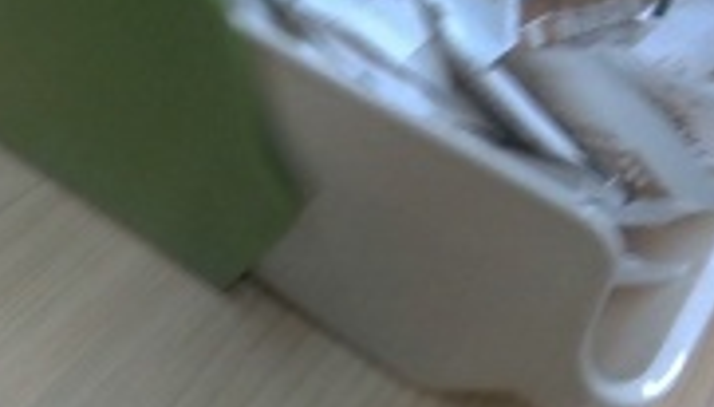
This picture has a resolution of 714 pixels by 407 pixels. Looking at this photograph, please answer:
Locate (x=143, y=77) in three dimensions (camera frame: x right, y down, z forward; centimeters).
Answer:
(-4.9, -2.9, 19.0)

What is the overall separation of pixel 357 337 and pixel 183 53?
0.332 ft

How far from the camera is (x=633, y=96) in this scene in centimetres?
19.4

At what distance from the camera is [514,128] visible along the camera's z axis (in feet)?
0.62

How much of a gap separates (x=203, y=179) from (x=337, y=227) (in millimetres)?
38

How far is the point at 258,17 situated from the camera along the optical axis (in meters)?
0.19

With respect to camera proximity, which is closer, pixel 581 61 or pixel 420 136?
pixel 420 136

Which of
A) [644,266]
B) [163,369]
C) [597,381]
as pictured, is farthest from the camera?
[163,369]

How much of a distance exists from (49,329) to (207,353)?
0.162 feet

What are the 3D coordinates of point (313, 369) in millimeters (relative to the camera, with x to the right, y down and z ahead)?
(-13, 47, 245)

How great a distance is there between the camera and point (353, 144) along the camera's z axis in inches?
6.56

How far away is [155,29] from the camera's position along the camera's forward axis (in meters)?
0.17

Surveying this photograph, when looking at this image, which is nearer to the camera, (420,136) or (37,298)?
(420,136)

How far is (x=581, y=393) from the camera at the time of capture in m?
0.18

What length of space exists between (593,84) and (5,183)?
0.630 ft

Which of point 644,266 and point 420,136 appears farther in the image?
point 644,266

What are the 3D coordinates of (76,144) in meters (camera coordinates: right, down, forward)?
(-0.082, -0.017, 0.241)

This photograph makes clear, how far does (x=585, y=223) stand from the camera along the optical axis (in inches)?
5.60

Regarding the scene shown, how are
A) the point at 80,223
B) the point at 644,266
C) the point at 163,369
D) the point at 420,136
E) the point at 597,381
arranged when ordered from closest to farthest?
the point at 420,136 → the point at 597,381 → the point at 644,266 → the point at 163,369 → the point at 80,223

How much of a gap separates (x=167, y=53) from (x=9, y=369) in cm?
12.2

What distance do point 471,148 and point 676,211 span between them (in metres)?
0.08

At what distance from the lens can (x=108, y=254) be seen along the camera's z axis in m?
0.27

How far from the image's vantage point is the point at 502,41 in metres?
0.18
